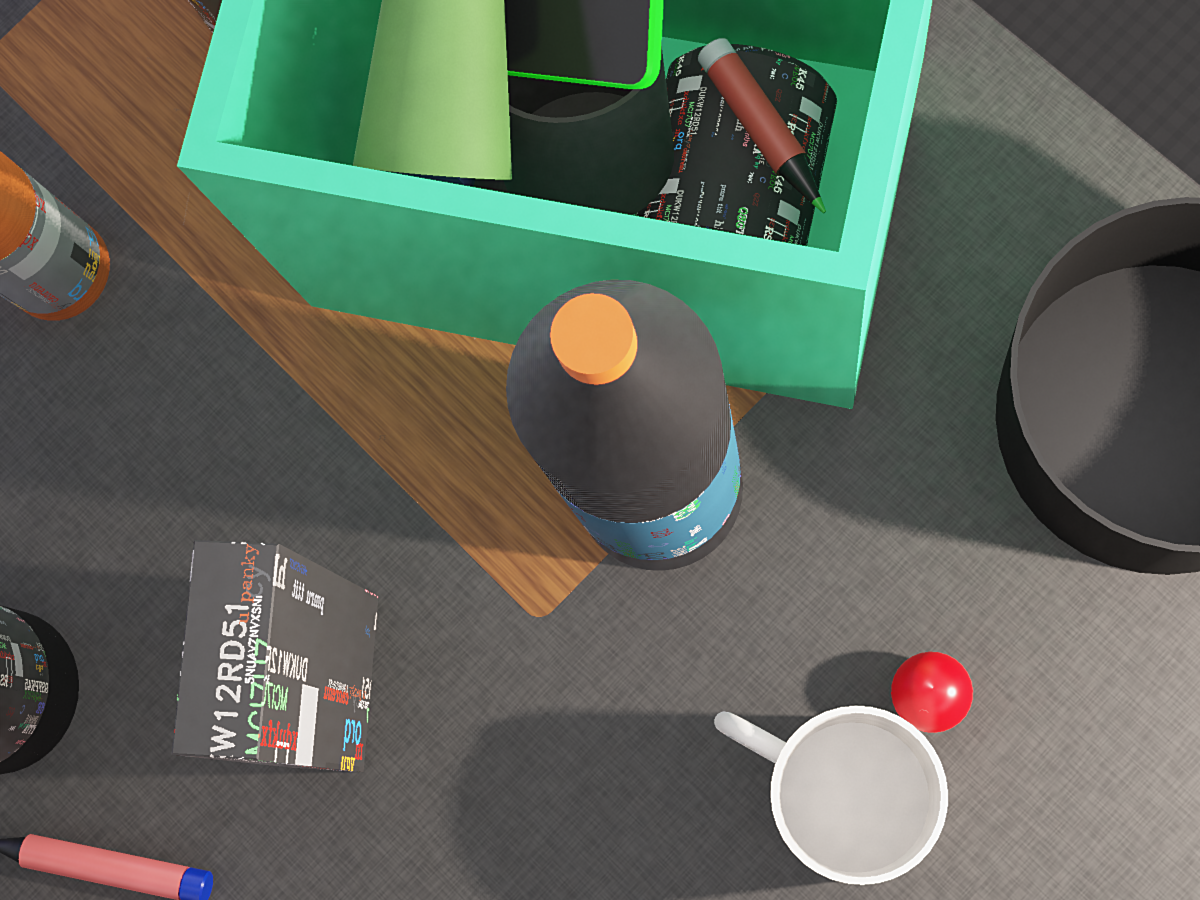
1. I'd like to know which is nearer the camera: the box located at column 274, row 660 or the mug located at column 852, row 791.
A: the box
B: the mug
A
2. So how far is the ball located at column 932, row 692 from the mug located at column 852, row 791?
A: 0.255 m
B: 0.134 m
C: 0.070 m
D: 0.037 m
C
3. pixel column 866, row 173 vs the ball located at column 932, row 692, which is further away
A: the ball located at column 932, row 692
B: pixel column 866, row 173
A
4. What's the camera depth reading for the marker located at column 759, row 118?
A: 0.880 m
B: 0.339 m
C: 1.418 m
D: 0.547 m
A
5. Compare the depth of pixel column 423, row 201 and pixel column 642, row 207; which is closer to the camera?
A: pixel column 423, row 201
B: pixel column 642, row 207
A
6. Which is at less depth: pixel column 678, row 525 or pixel column 9, row 480?
A: pixel column 9, row 480
B: pixel column 678, row 525
B
7. how far away is pixel column 678, row 525 from the box located at column 274, row 660
A: 0.190 m
B: 0.478 m
C: 0.302 m
A
8. Tell me how far into the scene pixel column 1146, row 248 sits, measured from the camera.
A: 0.925 m
B: 0.644 m
C: 0.448 m
A
